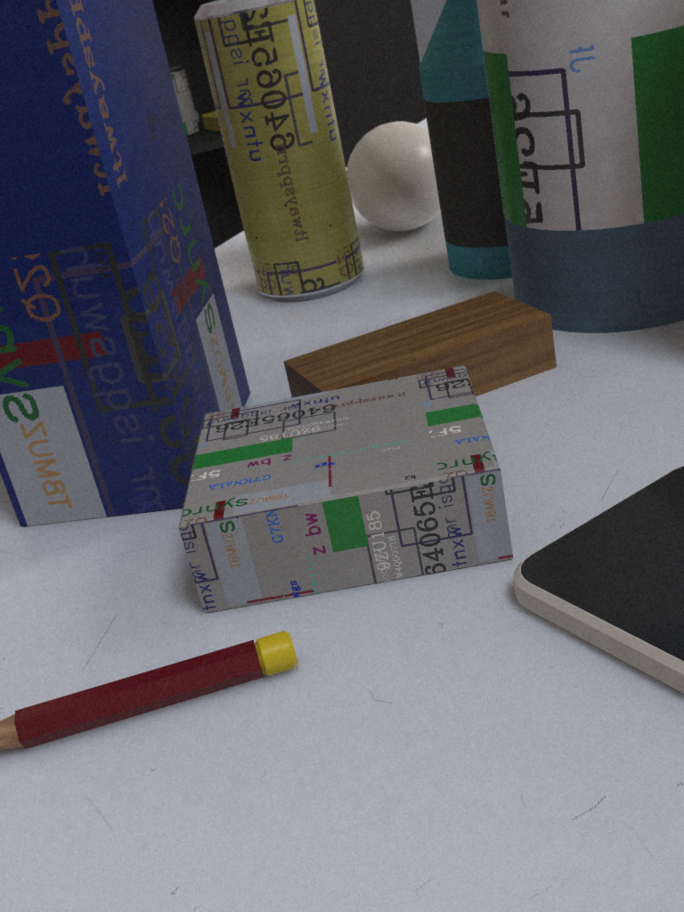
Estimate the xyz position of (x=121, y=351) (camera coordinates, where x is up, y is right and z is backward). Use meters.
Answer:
(0.031, -0.065, -0.321)

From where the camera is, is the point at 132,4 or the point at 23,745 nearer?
the point at 23,745

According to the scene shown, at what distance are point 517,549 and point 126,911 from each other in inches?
5.31

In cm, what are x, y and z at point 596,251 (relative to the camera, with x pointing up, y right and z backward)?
(7.4, 9.2, -39.4)

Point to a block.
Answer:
[437,342]

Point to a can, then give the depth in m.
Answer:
[281, 144], 0.476 m

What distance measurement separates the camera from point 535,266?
0.41 meters

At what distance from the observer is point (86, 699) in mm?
249

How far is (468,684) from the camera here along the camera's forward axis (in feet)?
0.79

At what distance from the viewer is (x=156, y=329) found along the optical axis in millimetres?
322

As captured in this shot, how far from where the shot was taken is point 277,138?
47.5 cm

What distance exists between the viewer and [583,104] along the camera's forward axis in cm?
37.1

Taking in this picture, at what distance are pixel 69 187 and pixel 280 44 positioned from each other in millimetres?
196

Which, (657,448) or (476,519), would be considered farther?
(657,448)

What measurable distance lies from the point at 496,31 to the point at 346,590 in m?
0.22

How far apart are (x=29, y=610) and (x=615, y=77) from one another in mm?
255

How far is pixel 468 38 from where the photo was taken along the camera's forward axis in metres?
0.45

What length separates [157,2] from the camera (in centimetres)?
206.0
